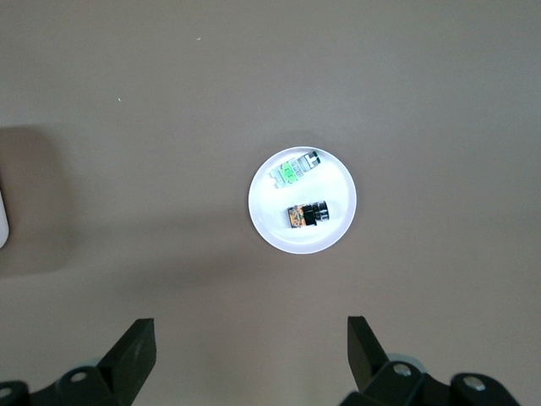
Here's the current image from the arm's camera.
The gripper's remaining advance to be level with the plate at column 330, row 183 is 41.1 cm.
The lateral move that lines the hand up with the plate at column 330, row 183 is 11.4 cm right.
